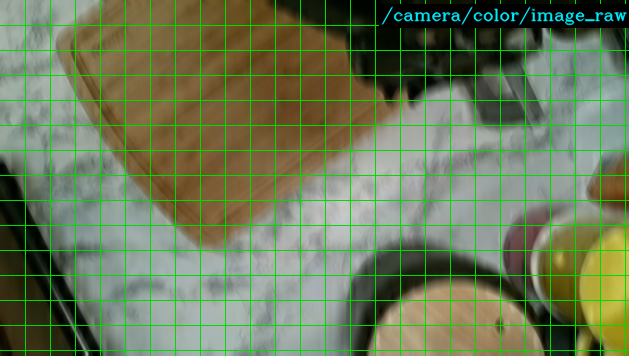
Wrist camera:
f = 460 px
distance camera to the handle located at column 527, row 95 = 44 centimeters
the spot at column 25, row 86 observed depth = 52 centimeters
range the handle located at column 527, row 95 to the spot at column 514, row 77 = 2 centimeters
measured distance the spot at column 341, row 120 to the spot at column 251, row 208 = 14 centimeters
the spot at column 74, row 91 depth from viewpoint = 51 centimeters
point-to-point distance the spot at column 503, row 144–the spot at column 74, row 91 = 49 centimeters
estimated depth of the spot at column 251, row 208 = 51 centimeters
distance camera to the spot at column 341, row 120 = 50 centimeters
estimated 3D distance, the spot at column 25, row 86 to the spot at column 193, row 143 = 20 centimeters
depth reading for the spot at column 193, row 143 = 51 centimeters
